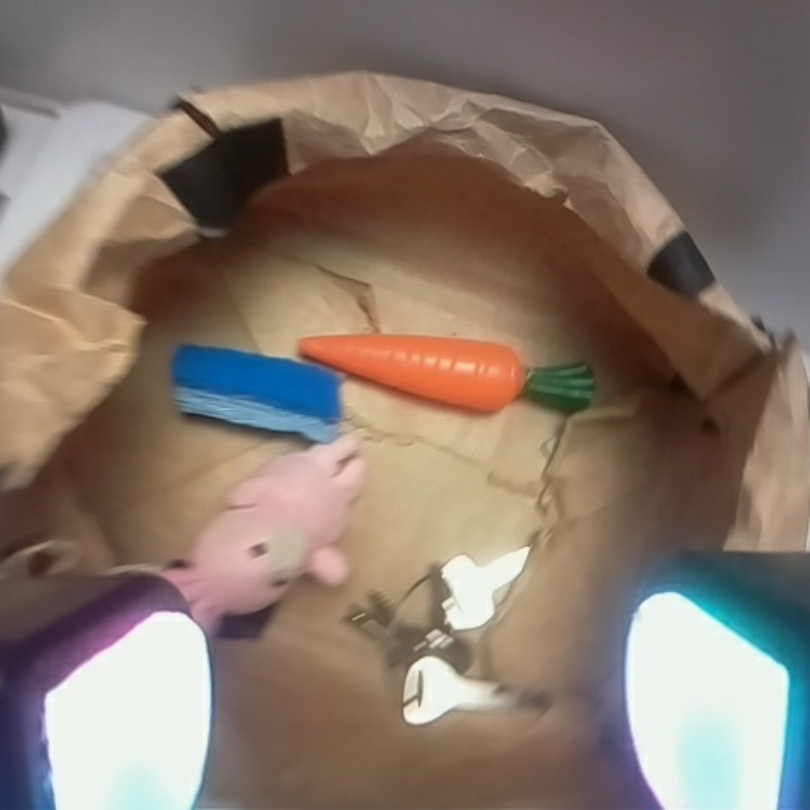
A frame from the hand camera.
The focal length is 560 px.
Longest side of the small rectangular bright-blue sponge block located at column 237, row 387 — how long? In cm, please. Return JSON. Answer: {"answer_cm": 6.9}
The small rectangular bright-blue sponge block located at column 237, row 387 — how wide is it in reality? In cm, please. Return JSON. Answer: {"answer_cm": 2.9}
